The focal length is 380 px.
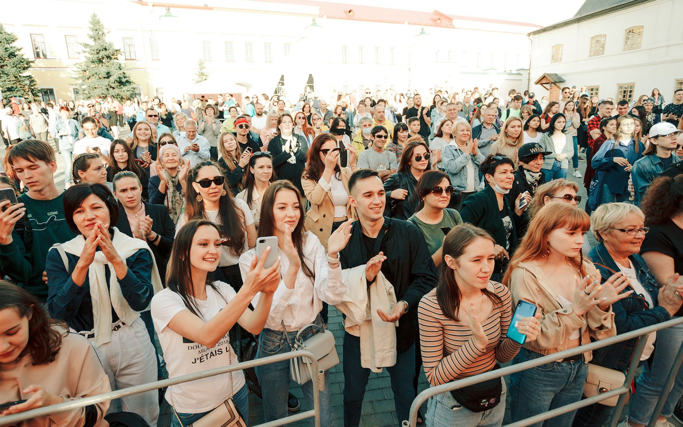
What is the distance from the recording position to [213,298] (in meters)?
2.54

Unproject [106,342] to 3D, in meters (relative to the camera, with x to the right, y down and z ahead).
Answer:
(-1.66, 0.91, 2.63)

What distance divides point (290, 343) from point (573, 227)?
2.13 meters

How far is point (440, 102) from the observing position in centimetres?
1268

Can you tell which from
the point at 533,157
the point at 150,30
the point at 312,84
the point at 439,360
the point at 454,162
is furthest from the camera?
the point at 150,30

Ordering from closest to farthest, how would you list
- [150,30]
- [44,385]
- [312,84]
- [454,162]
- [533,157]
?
[44,385] → [533,157] → [454,162] → [312,84] → [150,30]

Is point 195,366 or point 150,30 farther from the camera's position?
point 150,30

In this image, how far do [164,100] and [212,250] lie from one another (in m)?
42.5

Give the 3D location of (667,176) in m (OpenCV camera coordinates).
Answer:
(2.74, -0.31, 3.24)

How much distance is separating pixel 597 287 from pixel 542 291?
390mm

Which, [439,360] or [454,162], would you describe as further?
[454,162]

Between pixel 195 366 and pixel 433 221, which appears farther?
pixel 433 221

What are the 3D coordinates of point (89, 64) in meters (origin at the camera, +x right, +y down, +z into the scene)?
(-22.39, -13.22, 32.81)

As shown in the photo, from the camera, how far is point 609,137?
777 centimetres

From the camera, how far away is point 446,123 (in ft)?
21.5

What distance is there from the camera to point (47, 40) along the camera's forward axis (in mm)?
35695

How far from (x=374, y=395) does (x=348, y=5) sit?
5812 cm

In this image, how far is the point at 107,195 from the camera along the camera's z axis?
9.47ft

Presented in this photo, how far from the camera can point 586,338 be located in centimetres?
260

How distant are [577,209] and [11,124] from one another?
18204mm

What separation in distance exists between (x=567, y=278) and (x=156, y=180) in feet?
15.6

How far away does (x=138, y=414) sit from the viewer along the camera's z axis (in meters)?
2.65

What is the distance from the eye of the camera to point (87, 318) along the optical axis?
266cm
